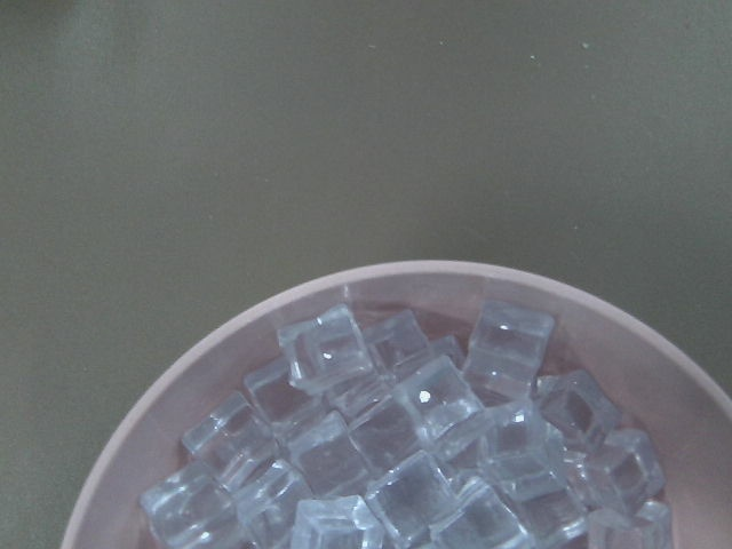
From where this photo was taken, how far away is pixel (718,316)? Round it. Spell it out.
twenty-four centimetres
Between pixel (718,316) and pixel (483,153), what's the distance? Round it. Spell it out.
thirteen centimetres
Camera-to-pixel (278,408) range? Round it. Spell it out.
eighteen centimetres
In this picture, how far from the camera is pixel (365,201)? Round it. Spell it out.
twenty-five centimetres
